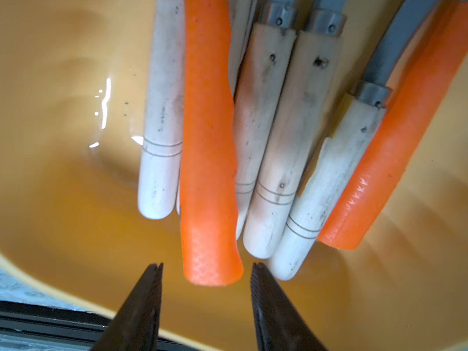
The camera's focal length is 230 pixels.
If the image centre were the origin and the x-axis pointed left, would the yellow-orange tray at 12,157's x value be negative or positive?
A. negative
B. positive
B
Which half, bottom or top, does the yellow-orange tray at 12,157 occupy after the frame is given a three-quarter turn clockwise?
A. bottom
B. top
A
